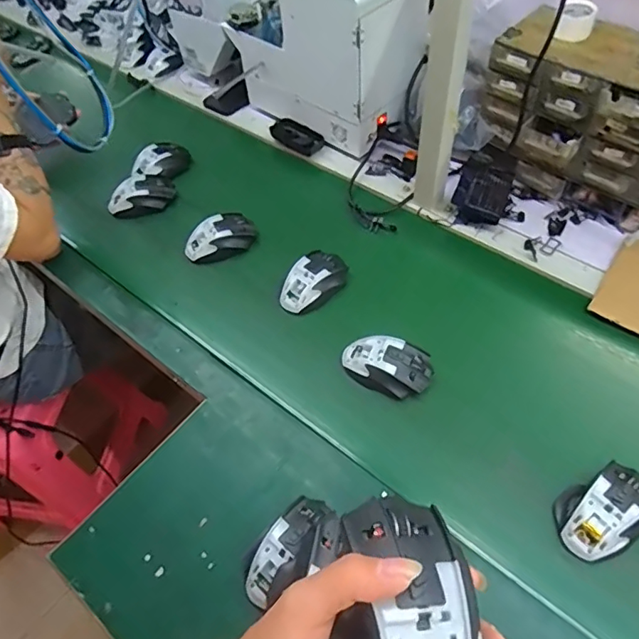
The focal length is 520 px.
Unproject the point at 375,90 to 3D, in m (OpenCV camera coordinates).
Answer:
(0.094, -0.385, 0.879)

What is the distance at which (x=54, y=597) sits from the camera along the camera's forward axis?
50.63 inches

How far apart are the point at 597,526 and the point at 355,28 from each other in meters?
0.725

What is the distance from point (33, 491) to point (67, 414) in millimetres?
363

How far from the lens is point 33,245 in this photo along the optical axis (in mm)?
823

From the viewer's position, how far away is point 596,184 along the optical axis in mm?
797

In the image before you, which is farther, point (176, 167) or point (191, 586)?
point (176, 167)

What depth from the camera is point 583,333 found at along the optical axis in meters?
0.721

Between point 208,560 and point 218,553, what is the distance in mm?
12

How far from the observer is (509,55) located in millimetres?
759

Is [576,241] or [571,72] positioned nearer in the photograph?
[571,72]

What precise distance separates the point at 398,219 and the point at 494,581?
0.548m

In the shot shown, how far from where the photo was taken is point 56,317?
1.002 m

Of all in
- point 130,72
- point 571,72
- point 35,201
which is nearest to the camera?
point 571,72

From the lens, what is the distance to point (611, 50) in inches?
28.54

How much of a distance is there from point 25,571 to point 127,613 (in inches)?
39.87

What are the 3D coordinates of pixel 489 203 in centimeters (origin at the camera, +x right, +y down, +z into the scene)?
(26.7, -18.3, 82.2)

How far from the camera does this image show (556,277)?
2.539 feet

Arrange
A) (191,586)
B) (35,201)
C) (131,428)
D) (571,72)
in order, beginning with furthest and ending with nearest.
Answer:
(131,428), (35,201), (571,72), (191,586)

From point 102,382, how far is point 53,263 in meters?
0.736

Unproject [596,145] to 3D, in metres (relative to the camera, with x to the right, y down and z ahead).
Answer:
(0.399, -0.251, 0.752)

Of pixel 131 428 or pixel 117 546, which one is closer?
pixel 117 546

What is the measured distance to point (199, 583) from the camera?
570mm
